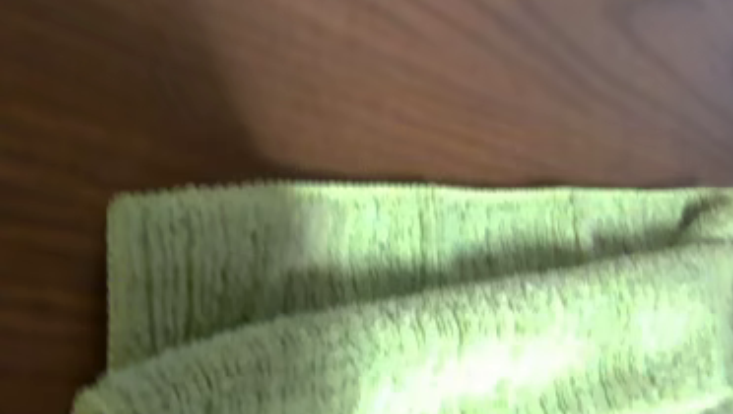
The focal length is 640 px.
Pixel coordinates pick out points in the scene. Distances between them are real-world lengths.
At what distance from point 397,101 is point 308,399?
0.101 m

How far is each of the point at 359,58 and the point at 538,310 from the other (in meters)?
0.088

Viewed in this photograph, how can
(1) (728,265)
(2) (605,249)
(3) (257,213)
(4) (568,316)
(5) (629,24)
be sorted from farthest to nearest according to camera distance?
(5) (629,24), (1) (728,265), (2) (605,249), (4) (568,316), (3) (257,213)

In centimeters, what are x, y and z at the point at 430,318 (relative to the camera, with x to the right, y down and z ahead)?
(1.5, 2.7, 15.9)

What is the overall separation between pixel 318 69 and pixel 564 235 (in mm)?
111

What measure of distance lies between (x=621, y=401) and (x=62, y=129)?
18.3 centimetres

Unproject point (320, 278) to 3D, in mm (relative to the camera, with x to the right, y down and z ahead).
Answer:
(-12, 18, 161)

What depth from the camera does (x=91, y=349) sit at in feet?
0.402

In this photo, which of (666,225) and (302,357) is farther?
(666,225)

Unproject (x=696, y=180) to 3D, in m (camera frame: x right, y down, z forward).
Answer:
(0.159, -0.013, 0.339)

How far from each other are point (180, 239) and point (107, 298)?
20 mm

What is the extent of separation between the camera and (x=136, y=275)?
0.130 m

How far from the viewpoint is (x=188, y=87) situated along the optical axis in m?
0.148

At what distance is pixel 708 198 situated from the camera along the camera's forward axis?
31.0 cm

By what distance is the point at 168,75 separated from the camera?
0.145 meters

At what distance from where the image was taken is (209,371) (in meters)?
0.118

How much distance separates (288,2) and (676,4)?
0.260 metres

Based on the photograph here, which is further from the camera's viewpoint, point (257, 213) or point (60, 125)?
point (257, 213)

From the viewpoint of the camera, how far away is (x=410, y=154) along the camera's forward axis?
19.9 cm

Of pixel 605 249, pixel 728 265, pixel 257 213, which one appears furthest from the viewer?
pixel 728 265

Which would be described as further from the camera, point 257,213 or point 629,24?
point 629,24

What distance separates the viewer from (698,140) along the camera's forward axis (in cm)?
34.8

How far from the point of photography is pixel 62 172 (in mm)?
124
